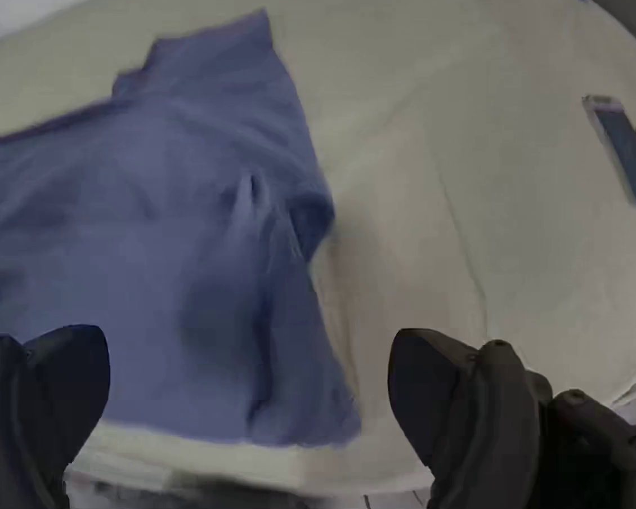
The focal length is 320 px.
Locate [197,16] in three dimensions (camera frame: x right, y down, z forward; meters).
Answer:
(-0.177, -0.369, 0.376)

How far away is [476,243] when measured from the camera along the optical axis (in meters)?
0.221

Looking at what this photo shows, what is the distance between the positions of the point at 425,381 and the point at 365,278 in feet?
0.412

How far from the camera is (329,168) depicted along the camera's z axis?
0.248 meters

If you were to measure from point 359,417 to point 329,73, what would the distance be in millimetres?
303

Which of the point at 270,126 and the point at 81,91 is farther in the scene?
the point at 81,91

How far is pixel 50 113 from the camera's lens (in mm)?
299

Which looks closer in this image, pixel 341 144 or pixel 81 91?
pixel 341 144

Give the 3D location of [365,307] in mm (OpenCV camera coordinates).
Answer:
(31, 35, 210)

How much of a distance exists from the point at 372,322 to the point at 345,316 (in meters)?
0.018

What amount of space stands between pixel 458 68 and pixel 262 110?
0.718 ft

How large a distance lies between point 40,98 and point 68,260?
33.6cm

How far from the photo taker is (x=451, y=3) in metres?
0.341

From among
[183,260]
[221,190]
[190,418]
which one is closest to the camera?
[190,418]

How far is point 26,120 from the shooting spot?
0.299 meters

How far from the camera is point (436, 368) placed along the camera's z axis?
0.292 feet

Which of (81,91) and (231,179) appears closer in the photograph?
(231,179)

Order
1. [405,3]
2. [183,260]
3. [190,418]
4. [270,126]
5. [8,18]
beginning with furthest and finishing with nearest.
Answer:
[8,18]
[405,3]
[270,126]
[183,260]
[190,418]

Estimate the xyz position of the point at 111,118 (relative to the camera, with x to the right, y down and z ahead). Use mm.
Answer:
(-229, -145, 280)

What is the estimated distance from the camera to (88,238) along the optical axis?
22.5cm

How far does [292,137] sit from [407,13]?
0.894 ft

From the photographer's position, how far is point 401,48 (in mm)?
305

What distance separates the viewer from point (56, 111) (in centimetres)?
29.8
